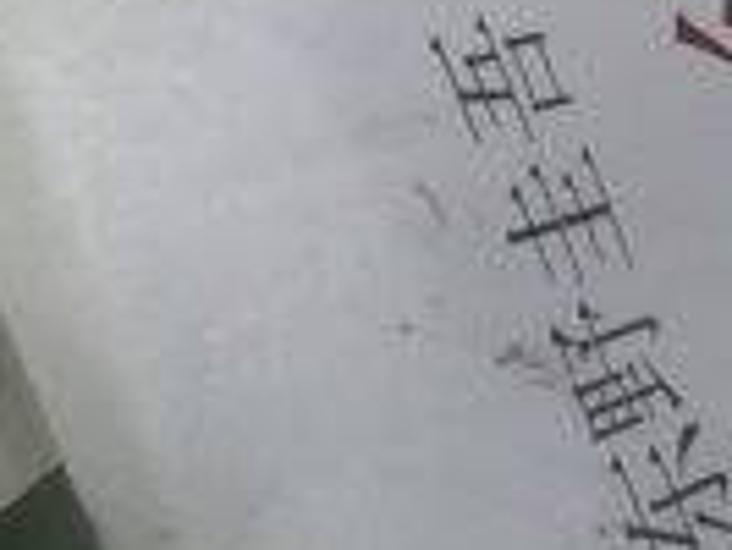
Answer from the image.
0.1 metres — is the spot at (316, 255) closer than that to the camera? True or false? True.
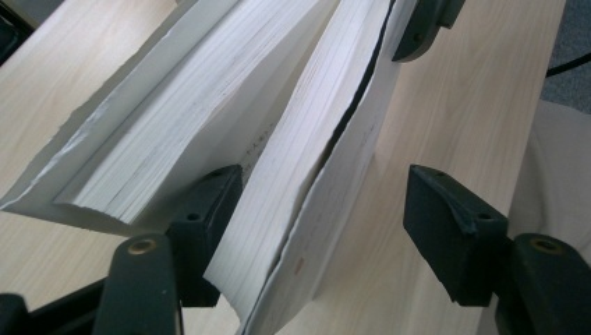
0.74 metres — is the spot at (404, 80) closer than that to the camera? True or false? True.
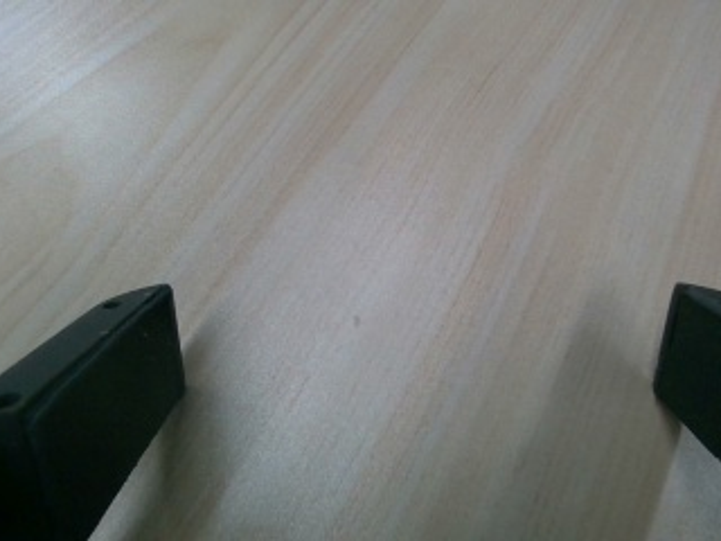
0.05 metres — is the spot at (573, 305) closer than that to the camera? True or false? False.
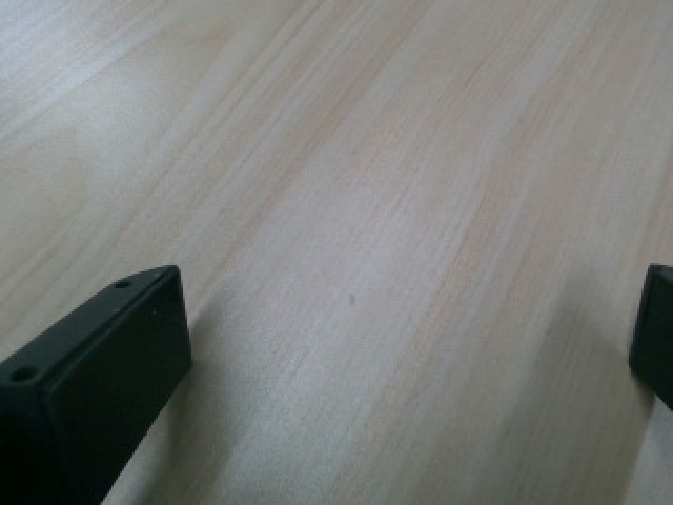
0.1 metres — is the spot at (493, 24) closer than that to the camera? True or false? False.
